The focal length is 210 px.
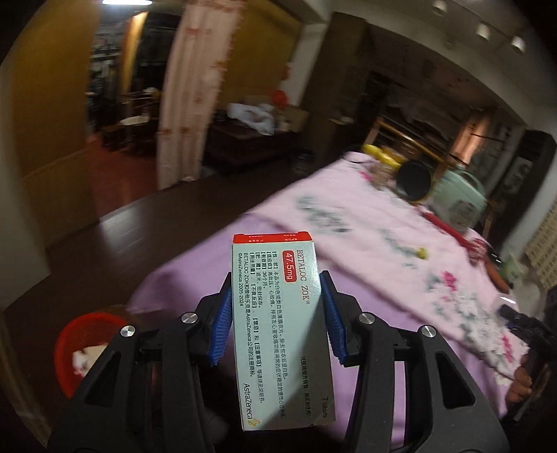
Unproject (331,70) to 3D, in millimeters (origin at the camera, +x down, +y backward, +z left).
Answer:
(-1712, -1924, -590)

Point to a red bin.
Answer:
(75, 334)

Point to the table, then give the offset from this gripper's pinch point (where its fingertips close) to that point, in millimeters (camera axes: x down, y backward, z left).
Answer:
(366, 223), offset (-34, -265, -170)

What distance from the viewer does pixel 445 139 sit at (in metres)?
3.710

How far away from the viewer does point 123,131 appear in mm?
2172

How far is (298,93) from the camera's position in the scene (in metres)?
2.240

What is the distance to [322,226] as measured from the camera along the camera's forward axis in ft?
1.109

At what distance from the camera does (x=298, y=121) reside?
216.6 centimetres

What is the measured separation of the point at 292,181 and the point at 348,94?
153.7 centimetres

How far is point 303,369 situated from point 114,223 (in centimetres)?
159.3

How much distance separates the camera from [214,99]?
153.1 centimetres

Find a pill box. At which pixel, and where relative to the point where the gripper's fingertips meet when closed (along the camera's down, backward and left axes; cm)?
[279,324], offset (1.2, 3.9, 0.0)

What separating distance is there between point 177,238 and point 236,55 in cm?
158.1

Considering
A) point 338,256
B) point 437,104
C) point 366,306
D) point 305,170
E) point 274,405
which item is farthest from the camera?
point 437,104

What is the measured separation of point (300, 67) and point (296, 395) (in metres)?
2.783

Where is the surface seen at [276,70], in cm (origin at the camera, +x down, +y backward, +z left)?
(-171.8, -198.6, 2.6)

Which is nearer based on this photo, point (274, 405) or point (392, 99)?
point (274, 405)

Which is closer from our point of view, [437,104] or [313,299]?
[313,299]

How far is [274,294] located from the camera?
10.1cm

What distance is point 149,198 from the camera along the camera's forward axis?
4.873ft
